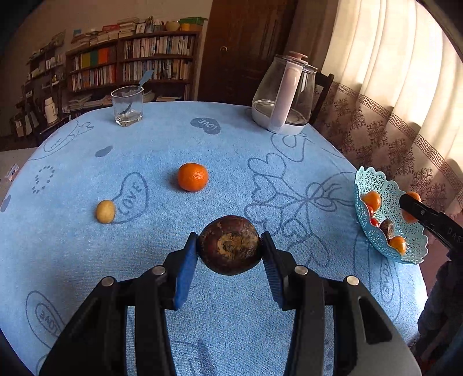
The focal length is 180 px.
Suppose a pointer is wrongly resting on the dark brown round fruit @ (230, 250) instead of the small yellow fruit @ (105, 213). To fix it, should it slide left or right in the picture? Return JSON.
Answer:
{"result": "left"}
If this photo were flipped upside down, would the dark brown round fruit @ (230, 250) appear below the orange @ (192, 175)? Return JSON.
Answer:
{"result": "no"}
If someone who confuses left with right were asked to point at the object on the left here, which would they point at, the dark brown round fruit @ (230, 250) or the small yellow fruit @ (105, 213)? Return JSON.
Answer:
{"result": "the dark brown round fruit"}
